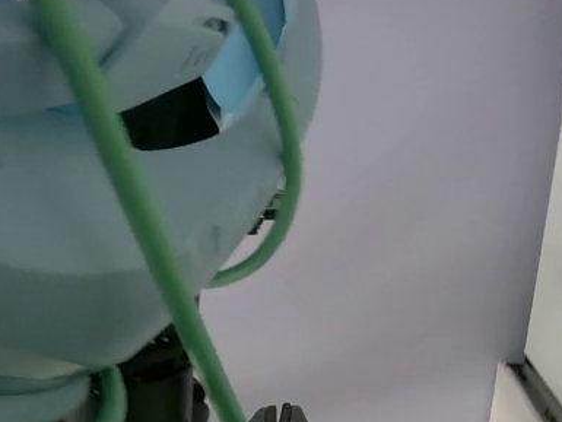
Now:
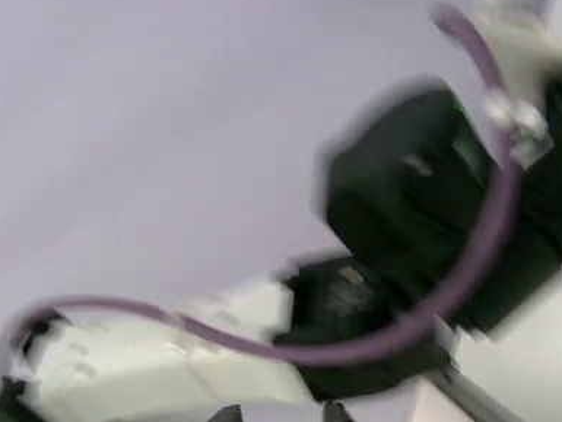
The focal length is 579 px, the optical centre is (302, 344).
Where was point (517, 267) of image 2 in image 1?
moved
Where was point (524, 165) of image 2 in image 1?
moved
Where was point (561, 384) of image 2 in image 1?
out of view
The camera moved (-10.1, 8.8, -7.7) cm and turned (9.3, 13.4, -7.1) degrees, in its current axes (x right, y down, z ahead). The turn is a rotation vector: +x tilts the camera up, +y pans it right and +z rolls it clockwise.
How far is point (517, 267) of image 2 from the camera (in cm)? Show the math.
Match in image 1: it moved, so can't triangulate
Depth ~ 26.1 cm
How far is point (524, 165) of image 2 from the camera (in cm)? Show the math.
Match in image 1: it moved, so can't triangulate
Depth ~ 26.0 cm
